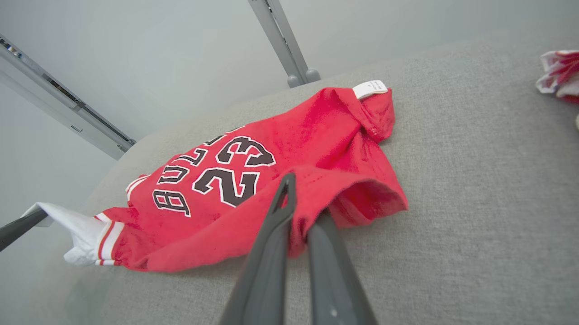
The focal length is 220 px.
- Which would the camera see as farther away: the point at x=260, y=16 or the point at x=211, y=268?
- The point at x=260, y=16.
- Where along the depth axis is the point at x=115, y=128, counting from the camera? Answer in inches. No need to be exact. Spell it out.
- Forty-six inches.
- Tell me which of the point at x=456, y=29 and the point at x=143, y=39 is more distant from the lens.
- The point at x=143, y=39.
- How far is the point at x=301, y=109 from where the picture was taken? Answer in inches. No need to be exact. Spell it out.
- Eleven inches.
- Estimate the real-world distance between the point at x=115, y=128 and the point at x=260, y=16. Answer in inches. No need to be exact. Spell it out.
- Forty-one inches.
